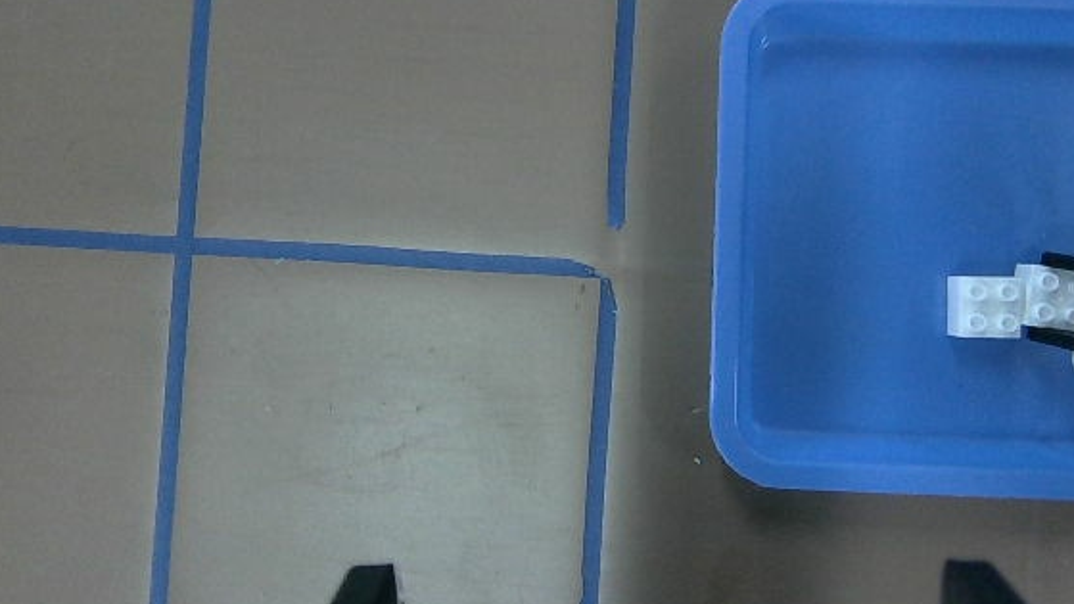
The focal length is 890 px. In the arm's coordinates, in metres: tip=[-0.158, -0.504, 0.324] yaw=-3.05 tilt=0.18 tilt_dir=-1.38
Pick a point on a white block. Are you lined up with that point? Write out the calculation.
White block: at (1053, 292)
Spot straight below the gripper: (646, 394)
Error right in the image ≈ 0.214 m
Error up in the image ≈ 0.051 m
Image right, in the arm's axes = (cos(yaw), sin(yaw)) = (cos(-3.05), sin(-3.05)) = (-0.996, -0.091)
Image up, in the arm's axes = (-sin(yaw), cos(yaw)) = (0.091, -0.996)
Move = error right · image right + error up · image up = 0.214 · (-0.996, -0.091) + 0.051 · (0.091, -0.996) = (-0.209, -0.070) m
New position = tip + move = (-0.158, -0.504) + (-0.209, -0.070) = (-0.367, -0.574) m
Distance to move = √((-0.209)² + (-0.070)²) = 0.220 m
Lined up (within 0.02 m)? 0.220 ≥ 0.02, so no
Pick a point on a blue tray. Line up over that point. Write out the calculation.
Blue tray: at (921, 133)
Spot straight below the gripper: (646, 394)
Error right in the image ≈ 0.155 m
Error up in the image ≈ 0.140 m
Image right, in the arm's axes = (cos(yaw), sin(yaw)) = (cos(-3.05), sin(-3.05)) = (-0.996, -0.091)
Image up, in the arm's axes = (-sin(yaw), cos(yaw)) = (0.091, -0.996)
Move = error right · image right + error up · image up = 0.155 · (-0.996, -0.091) + 0.140 · (0.091, -0.996) = (-0.142, -0.154) m
New position = tip + move = (-0.158, -0.504) + (-0.142, -0.154) = (-0.300, -0.658) m
Distance to move = √((-0.142)² + (-0.154)²) = 0.209 m
Lined up before moving (within 0.02 m)? 0.209 ≥ 0.02, so no
